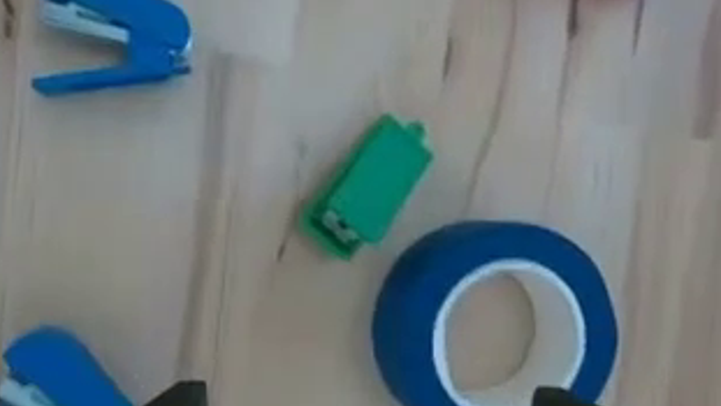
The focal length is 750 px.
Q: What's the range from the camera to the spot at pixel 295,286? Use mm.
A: 203mm
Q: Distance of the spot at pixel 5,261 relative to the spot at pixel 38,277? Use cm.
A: 1cm
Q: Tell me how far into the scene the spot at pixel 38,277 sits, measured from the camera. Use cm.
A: 19cm
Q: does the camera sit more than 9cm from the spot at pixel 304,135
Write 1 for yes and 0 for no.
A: 1
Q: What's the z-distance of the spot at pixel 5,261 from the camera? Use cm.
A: 19cm
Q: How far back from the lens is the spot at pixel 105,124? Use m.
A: 0.19m
